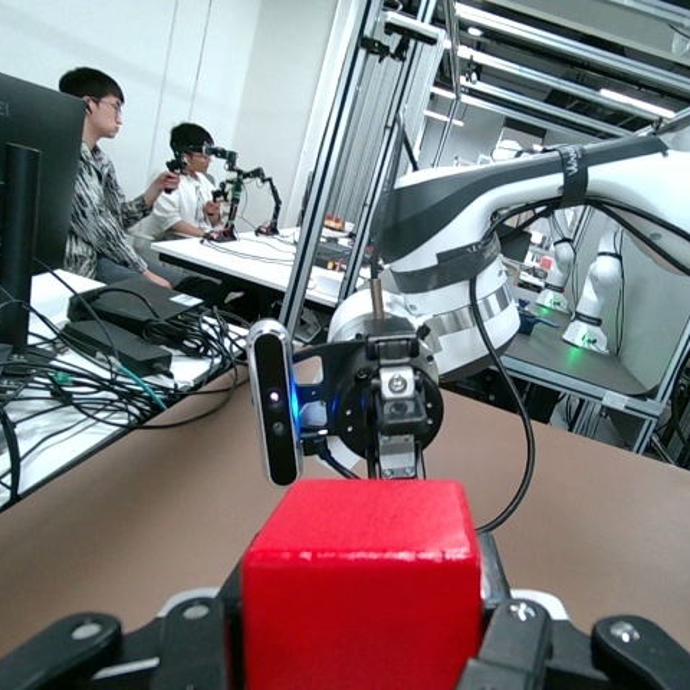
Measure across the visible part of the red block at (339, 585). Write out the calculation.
Real span ≈ 4.9 cm
Endpoints: (242, 585), (480, 585)
Span in the image = 480 − 242 = 238 px
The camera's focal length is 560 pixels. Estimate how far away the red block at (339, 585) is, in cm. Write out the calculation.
Distance = focal length × real span / span in the image = 560 × 4.9 / 238 = 11.5 cm
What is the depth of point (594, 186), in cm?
43.7
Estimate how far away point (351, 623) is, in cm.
11.4
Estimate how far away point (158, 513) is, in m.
0.648
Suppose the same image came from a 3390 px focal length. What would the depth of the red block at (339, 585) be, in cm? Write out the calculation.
Distance = focal length × real span / span in the image = 3390 × 4.9 / 238 = 69.8 cm
